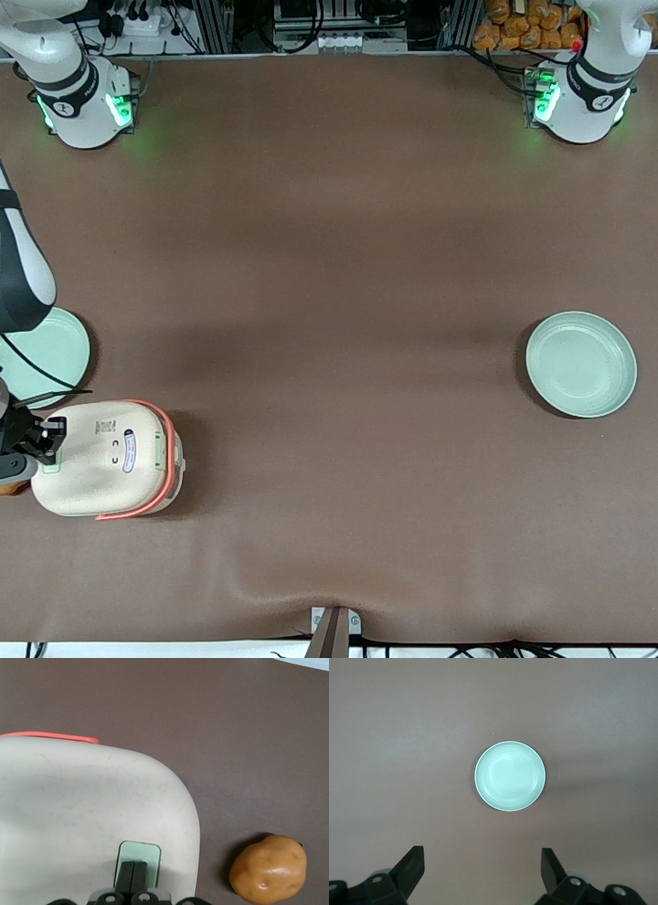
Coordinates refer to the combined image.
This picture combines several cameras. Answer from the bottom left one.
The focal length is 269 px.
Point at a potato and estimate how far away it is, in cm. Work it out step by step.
Location: (268, 869)
Opposite edges: (234, 889), (305, 853)
Size in pixels = √((305 − 234)² + (889 − 853)²) = 80 px
Actual size ≈ 8.9 cm
Distance = focal length × actual size / size in pixels = 269 × 8.9 / 80 = 29.9 cm
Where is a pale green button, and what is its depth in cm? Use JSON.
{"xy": [140, 853], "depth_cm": 15.8}
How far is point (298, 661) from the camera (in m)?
0.368
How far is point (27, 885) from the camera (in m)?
0.159
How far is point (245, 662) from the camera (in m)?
0.361
